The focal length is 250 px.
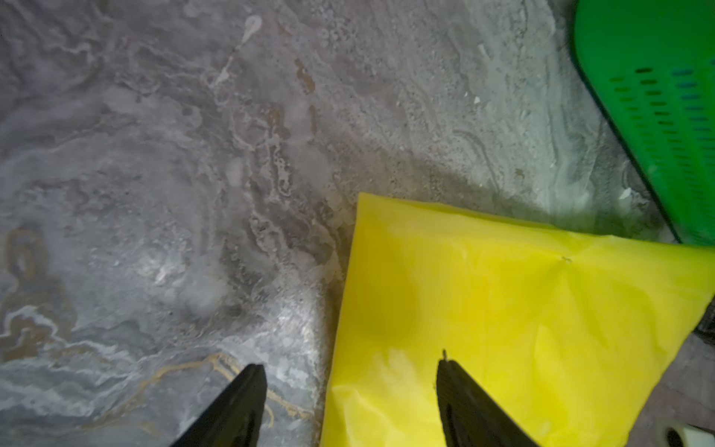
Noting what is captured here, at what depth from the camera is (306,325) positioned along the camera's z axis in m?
0.122

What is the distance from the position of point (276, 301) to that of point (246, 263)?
0.021 metres

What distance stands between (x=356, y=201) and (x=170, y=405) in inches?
4.62

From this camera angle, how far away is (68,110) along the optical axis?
0.080 meters

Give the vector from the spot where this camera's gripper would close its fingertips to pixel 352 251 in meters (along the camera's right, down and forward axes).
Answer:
(0.000, -0.039, 0.026)

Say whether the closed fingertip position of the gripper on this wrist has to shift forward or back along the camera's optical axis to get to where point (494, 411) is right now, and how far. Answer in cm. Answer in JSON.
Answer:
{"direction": "back", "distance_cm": 2.9}

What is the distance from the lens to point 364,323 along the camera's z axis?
12.9cm

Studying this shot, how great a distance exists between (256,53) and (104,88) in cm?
5.0

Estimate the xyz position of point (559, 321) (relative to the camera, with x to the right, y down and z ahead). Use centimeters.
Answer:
(13.3, 5.7, 16.1)

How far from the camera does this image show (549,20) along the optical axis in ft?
0.430

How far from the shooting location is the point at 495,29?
122 millimetres

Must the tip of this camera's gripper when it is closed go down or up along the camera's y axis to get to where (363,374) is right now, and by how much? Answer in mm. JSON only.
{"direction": "down", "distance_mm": 23}

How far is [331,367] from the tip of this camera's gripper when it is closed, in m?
0.042

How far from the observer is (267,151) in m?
0.101

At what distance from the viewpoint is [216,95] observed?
0.092 meters

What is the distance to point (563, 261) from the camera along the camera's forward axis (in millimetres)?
155

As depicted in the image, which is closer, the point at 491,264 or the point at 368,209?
the point at 368,209

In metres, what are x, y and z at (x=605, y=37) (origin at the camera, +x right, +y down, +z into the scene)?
(0.121, -0.084, 0.119)

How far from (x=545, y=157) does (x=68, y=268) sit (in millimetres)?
230

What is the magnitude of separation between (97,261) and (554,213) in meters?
0.235

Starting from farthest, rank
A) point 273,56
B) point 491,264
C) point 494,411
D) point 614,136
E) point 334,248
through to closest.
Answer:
1. point 614,136
2. point 491,264
3. point 334,248
4. point 273,56
5. point 494,411

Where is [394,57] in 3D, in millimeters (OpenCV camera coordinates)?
(18, -69, 109)

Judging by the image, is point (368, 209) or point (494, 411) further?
point (368, 209)

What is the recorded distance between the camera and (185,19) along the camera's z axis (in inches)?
3.33

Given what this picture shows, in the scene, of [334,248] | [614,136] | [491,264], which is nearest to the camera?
[334,248]

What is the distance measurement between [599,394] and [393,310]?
175 millimetres
